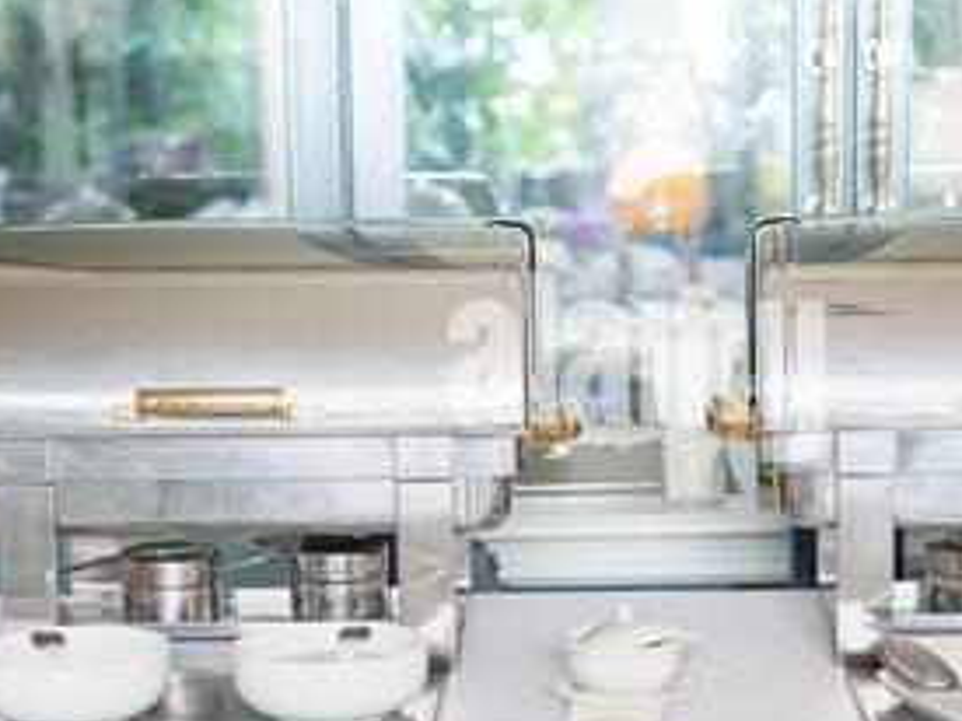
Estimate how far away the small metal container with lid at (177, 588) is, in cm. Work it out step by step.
Endpoints: (121, 583), (218, 583)
True span ≈ 8.1 cm
Span in pixels = 218 − 121 = 97 px
Focal length ≈ 2160 px
Depth = focal length × true span / span in pixels = 2160 × 8.1 / 97 = 180.4 cm
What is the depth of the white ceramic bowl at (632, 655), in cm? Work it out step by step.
Endpoints: (563, 659), (683, 659)
True span ≈ 9.1 cm
Span in pixels = 683 − 563 = 120 px
Depth = focal length × true span / span in pixels = 2160 × 9.1 / 120 = 163.8 cm
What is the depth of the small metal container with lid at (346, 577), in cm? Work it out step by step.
Endpoints: (291, 577), (390, 577)
True span ≈ 8.3 cm
Span in pixels = 390 − 291 = 99 px
Depth = focal length × true span / span in pixels = 2160 × 8.3 / 99 = 181.1 cm
